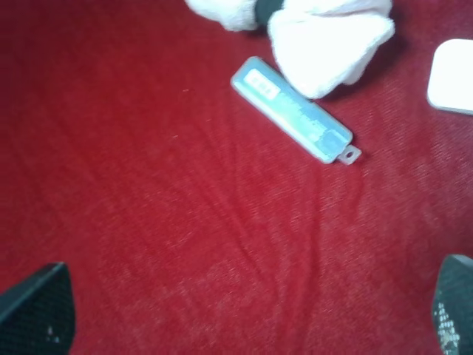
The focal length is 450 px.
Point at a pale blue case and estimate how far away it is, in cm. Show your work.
Pixel: (292, 111)
Opposite edges: (241, 67), (354, 162)
Apparent span = √((354 − 241)² + (162 − 67)²) = 148 px
Actual span ≈ 14.3 cm
Distance = focal length × actual span / apparent span = 450 × 14.3 / 148 = 43.5 cm
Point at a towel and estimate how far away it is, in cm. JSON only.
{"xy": [325, 37], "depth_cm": 37.2}
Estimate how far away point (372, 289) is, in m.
0.400
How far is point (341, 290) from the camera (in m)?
0.404
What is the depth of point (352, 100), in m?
0.425
